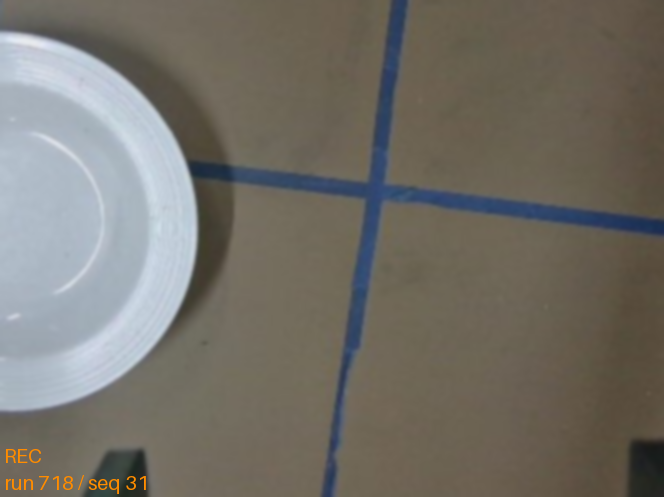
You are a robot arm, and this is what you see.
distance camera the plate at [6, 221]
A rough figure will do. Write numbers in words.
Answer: Forty-eight centimetres.
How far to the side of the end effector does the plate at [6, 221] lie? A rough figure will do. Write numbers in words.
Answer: Left by twenty-one centimetres.
